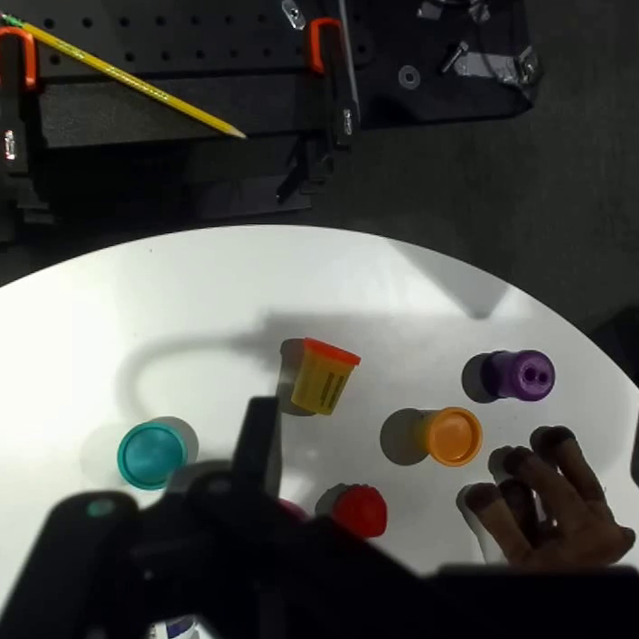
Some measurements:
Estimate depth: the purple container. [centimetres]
roughly 57.9 centimetres

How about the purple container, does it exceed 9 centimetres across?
no

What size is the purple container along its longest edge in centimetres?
roughly 6.4 centimetres

